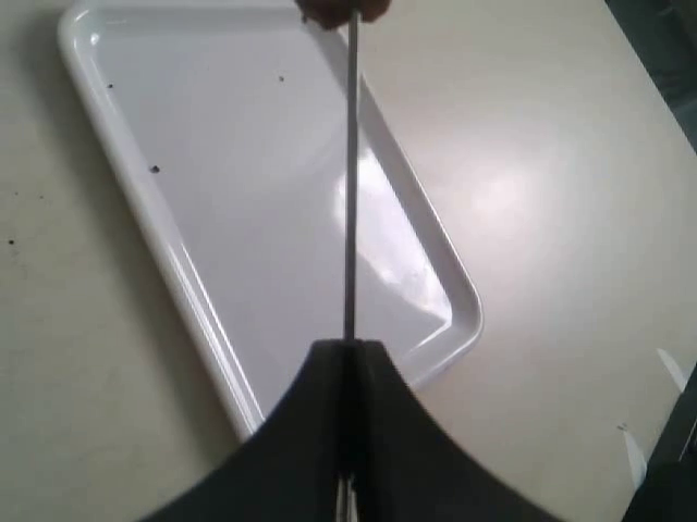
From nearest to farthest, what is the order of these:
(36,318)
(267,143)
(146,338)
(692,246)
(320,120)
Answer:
(36,318) → (146,338) → (267,143) → (320,120) → (692,246)

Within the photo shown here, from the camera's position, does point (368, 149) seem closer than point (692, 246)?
Yes

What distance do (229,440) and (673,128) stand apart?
767 millimetres

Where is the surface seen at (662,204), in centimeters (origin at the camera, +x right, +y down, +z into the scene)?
(37.3, -3.7, 63.9)

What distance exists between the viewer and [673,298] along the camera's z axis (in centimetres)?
56.3

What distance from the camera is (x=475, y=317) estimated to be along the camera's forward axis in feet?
1.184

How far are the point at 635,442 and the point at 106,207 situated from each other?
0.424 m

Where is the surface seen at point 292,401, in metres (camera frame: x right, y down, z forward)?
(-0.009, 0.027, 0.088)

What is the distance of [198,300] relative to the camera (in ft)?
0.831

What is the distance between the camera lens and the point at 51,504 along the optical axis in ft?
0.652

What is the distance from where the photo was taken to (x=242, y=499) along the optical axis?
61mm

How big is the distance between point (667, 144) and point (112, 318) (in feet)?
2.422

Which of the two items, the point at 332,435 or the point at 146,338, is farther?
the point at 146,338

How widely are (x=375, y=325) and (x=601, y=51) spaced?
58.5 centimetres

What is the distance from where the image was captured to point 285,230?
304 mm

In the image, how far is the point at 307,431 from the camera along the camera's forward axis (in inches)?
3.10

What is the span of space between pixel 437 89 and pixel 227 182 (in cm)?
23.2

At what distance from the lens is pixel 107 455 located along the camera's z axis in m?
0.215

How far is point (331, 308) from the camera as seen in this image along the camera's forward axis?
303 millimetres

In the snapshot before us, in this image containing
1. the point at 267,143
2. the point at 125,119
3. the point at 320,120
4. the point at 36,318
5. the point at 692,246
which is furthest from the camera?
the point at 692,246

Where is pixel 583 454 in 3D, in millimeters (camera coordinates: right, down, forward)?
(169, 156, 387)

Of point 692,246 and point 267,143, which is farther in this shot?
point 692,246

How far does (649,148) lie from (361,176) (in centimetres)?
49.8
